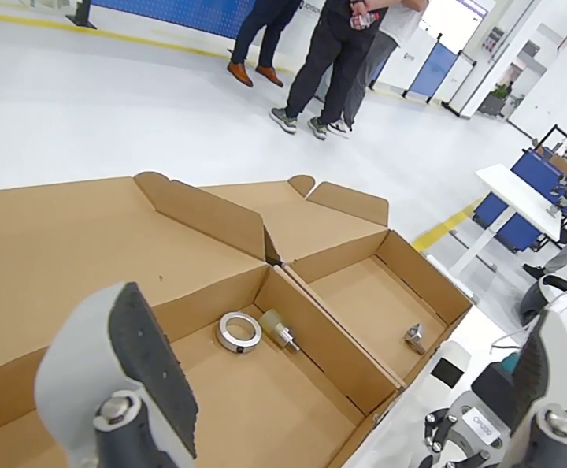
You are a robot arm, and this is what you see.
### how about the spot at [496, 35], is it farther than 2 m from the camera
yes

### depth of the spot at [252, 194]
(in m) Use a full sentence.
The camera sees the spot at [252, 194] at a depth of 0.72 m.

### Is it the spot at [43, 128] or the spot at [445, 414] that's farther from the camera? Use a full sentence.
Between the spot at [43, 128] and the spot at [445, 414], the one lying at greater depth is the spot at [43, 128].

### Depth of the spot at [498, 0] from the viewer in m? Use a full sentence.
The distance between the lens and the spot at [498, 0] is 4.98 m.

